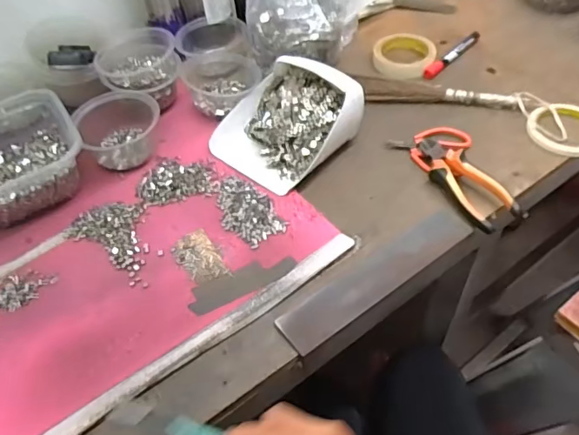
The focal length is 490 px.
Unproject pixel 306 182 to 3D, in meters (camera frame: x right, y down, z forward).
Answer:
(0.022, -0.045, 0.622)

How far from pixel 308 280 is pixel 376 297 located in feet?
0.247

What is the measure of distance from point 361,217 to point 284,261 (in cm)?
11.0

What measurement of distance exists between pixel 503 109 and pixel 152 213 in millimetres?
501

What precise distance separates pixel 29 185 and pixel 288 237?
1.024 feet

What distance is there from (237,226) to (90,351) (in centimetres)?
20.4

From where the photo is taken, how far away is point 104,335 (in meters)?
0.498

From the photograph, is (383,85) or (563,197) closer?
(383,85)

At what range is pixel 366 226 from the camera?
1.877 ft

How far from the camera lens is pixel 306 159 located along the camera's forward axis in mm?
622

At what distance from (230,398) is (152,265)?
179 millimetres

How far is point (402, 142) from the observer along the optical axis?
2.168 feet

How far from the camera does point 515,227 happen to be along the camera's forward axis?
136.4 centimetres

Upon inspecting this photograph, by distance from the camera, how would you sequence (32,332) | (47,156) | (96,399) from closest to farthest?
(96,399) → (32,332) → (47,156)

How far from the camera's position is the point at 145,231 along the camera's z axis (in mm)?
582

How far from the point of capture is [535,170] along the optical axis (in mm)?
617

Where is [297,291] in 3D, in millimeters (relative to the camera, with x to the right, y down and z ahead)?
(9, 79, 524)

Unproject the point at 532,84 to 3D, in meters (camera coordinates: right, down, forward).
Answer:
(0.361, -0.197, 0.724)

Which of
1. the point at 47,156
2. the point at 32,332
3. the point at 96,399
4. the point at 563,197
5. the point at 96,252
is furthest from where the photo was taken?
the point at 563,197

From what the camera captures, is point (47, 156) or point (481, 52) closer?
point (47, 156)

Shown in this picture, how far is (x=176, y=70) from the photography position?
27.58 inches

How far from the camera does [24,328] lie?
50.9 centimetres

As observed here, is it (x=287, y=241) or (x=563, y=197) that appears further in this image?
(x=563, y=197)
